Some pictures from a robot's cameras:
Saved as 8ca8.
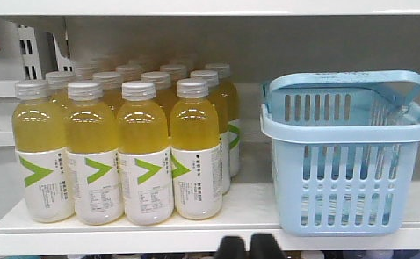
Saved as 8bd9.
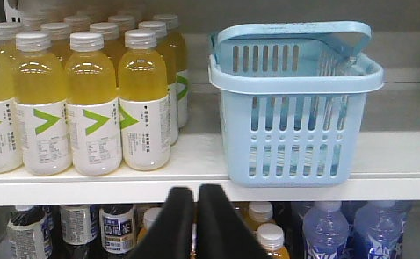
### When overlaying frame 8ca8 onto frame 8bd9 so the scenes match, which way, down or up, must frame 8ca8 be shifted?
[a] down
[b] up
[b]

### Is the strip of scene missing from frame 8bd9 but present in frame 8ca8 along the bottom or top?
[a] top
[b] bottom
[a]

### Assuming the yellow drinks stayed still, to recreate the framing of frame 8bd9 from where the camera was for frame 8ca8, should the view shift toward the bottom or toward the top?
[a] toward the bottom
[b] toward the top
[a]

